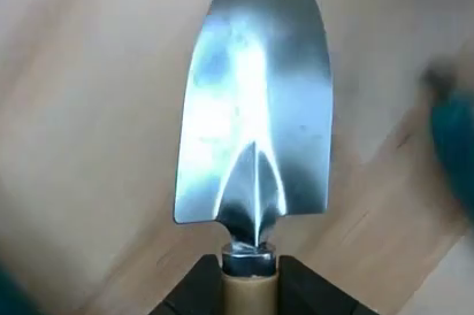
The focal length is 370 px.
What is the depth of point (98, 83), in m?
0.10
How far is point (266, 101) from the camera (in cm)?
9.3
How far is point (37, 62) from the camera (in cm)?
9.8
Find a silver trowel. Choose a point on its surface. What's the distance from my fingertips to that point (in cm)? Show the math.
Where the fingertips would meet: pixel (249, 272), depth ≈ 11.0 cm
Silver trowel: pixel (259, 105), depth ≈ 9.4 cm
Ahead = object depth − fingertip depth = 9.4 − 11.0 = -1.6 cm
Right of the fingertips ≈ 0.1 cm
Down from the fingertips ≈ -4.5 cm
Distance = √(ahead² + right² + down²) = √((-1.6)² + 0.1² + (-4.5)²) = 4.8 cm
